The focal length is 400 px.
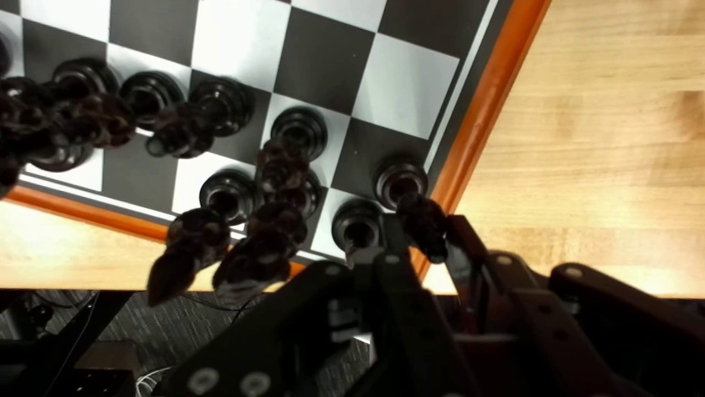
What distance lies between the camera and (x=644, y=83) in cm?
20.2

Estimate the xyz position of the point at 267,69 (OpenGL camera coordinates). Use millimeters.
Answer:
(-40, 61, -190)

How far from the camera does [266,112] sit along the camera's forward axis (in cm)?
19.9

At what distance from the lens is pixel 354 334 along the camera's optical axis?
0.12m

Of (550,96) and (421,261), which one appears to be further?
(421,261)

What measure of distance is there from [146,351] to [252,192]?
171.2 cm

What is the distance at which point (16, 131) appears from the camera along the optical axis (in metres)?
0.16

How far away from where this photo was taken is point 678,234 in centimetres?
23.6

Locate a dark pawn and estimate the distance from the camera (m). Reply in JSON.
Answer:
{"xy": [407, 189], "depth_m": 0.197}

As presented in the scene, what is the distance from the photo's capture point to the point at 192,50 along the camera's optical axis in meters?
0.19

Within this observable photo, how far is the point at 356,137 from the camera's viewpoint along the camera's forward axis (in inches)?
7.90

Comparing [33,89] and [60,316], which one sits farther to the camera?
[60,316]

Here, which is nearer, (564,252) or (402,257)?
(402,257)

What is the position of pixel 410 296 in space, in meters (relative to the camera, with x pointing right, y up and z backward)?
(0.014, -0.024, -0.101)

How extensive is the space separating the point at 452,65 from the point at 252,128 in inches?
3.96

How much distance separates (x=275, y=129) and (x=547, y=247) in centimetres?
17.3

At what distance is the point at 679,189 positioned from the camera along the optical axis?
224mm

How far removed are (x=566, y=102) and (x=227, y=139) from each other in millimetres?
174
